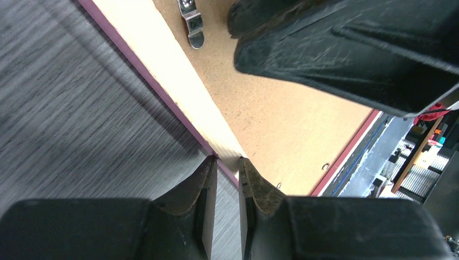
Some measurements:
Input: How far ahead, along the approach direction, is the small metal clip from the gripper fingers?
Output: 16 mm.
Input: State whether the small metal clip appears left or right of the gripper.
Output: Left.
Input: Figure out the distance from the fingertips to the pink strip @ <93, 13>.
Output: 101 mm.
